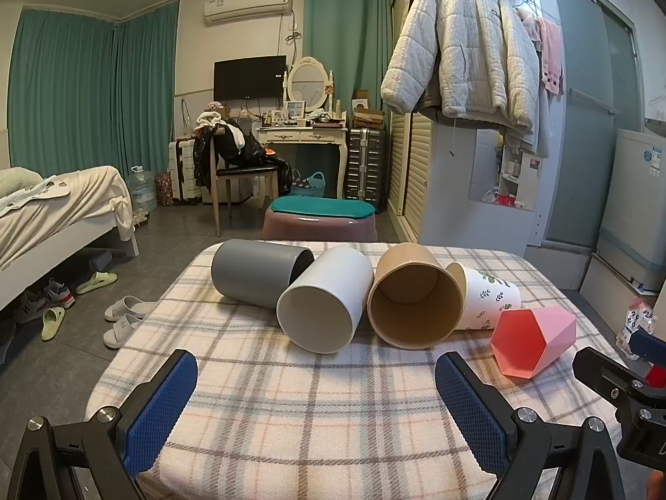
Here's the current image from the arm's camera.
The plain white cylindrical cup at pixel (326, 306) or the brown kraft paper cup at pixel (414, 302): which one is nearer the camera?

The plain white cylindrical cup.

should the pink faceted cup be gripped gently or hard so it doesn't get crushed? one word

gently

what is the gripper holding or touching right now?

the gripper isn't holding anything, its jaws are open and empty.

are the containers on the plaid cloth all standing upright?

no, they're on their sides

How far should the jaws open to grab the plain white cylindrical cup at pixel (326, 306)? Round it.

Roughly 7 cm.

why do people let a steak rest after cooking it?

resting lets the juices settle back into the meat so fewer run out when you cut it.

